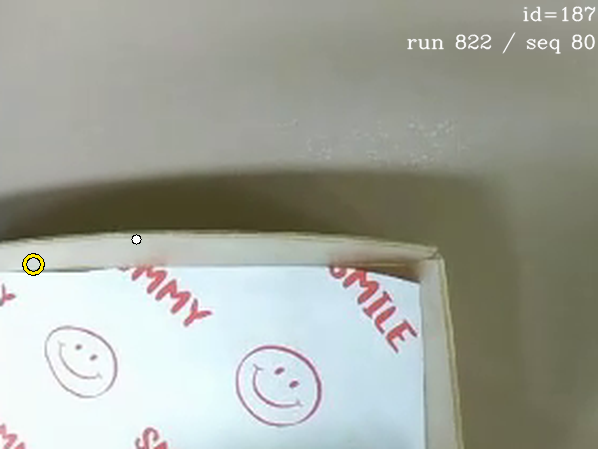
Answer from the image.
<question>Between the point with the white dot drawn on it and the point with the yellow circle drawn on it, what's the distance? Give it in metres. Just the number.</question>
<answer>0.029</answer>
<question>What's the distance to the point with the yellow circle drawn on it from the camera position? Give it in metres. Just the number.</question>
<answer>0.152</answer>
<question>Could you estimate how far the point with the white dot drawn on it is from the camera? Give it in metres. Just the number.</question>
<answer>0.139</answer>
